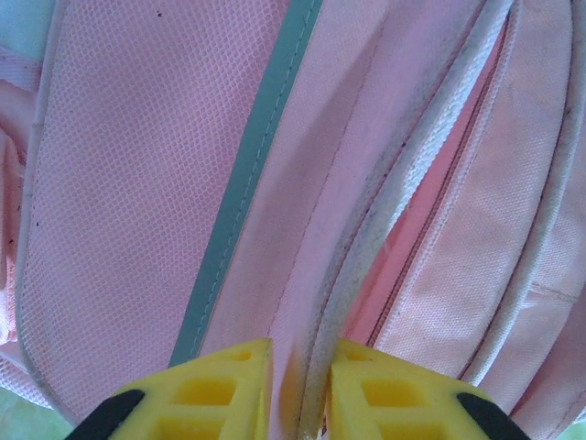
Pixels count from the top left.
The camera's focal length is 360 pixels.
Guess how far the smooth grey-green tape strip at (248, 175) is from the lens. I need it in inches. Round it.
roughly 5 in
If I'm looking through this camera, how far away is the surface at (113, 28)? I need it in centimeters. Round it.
roughly 12 cm
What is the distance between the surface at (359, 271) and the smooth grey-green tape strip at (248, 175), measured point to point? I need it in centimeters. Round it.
roughly 7 cm
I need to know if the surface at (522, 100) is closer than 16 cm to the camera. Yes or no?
yes
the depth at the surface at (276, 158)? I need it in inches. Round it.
roughly 5 in
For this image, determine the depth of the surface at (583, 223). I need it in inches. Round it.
roughly 5 in
